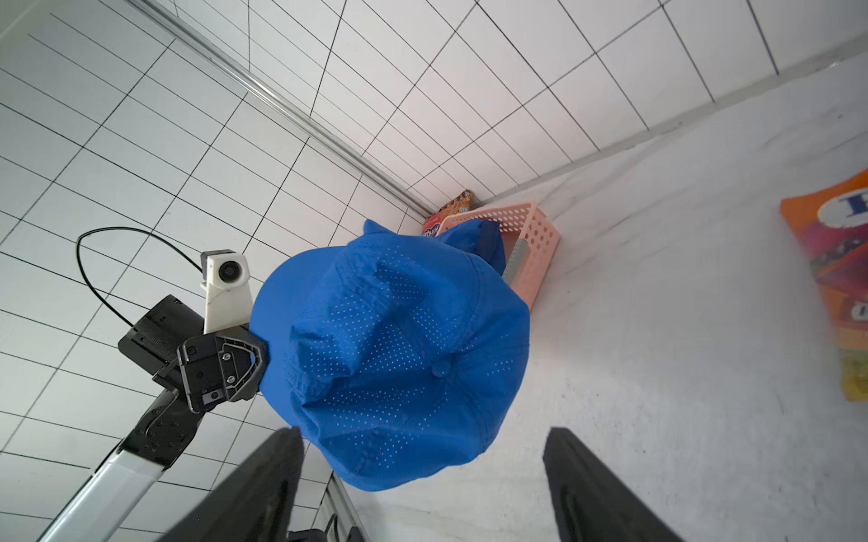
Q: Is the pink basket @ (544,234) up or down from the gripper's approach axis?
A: Down.
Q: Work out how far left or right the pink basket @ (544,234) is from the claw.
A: Right: 188 mm.
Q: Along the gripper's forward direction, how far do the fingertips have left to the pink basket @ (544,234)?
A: Around 390 mm.
